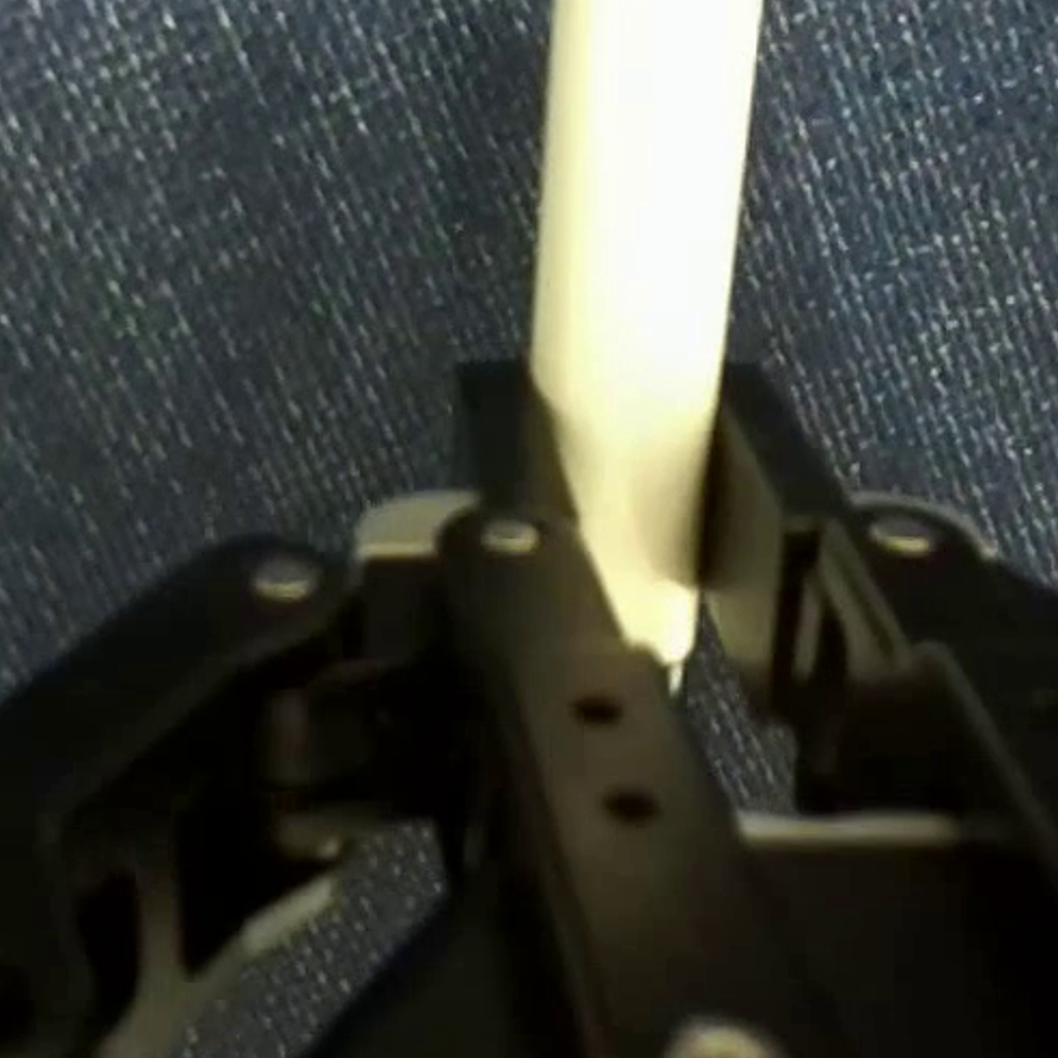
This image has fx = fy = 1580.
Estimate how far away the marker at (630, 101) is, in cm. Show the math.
Real size: about 1.9 cm
Opposite edges: (545, 92), (750, 114)
Apparent size = sqrt((750 - 545)^2 + (114 - 92)^2) = 206 px
Distance = focal length * real size / apparent size = 1580 * 1.9 / 206 = 14.6 cm
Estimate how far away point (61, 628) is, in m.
0.241
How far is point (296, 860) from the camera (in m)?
0.122
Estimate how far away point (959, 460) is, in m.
0.248
